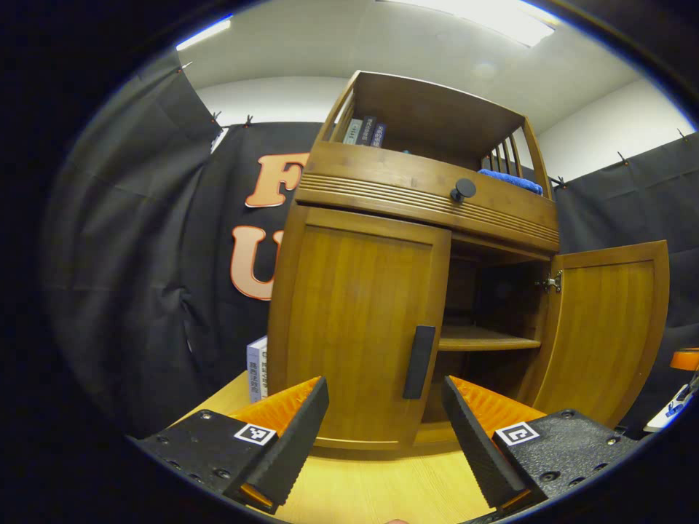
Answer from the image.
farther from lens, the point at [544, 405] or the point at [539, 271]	the point at [539, 271]
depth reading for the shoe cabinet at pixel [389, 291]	38 centimeters
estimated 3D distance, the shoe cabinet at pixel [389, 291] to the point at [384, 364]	15 centimeters
